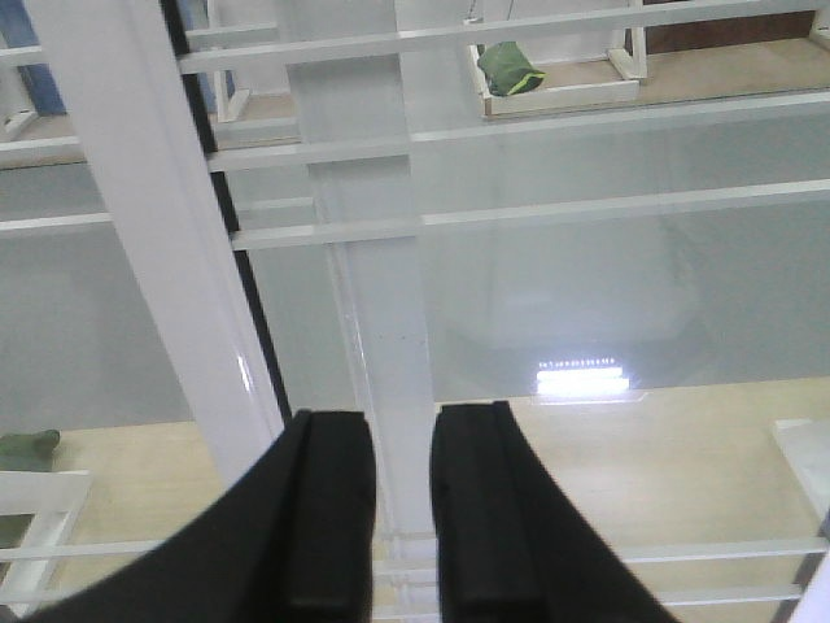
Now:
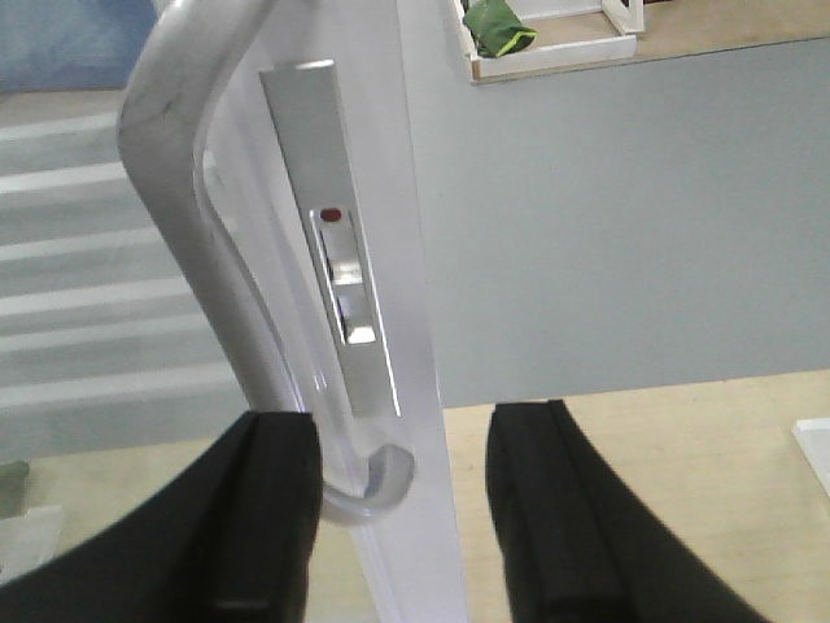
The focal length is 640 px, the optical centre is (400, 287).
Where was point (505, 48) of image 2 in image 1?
[515, 88]
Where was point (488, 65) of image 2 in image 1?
[499, 103]
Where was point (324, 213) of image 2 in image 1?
moved
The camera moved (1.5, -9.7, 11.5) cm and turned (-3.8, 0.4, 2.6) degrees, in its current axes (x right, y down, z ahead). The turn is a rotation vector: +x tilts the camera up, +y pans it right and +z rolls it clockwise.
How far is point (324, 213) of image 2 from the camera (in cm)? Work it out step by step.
Same point in image 1: it moved, so can't triangulate
Depth ≈ 28.6 cm
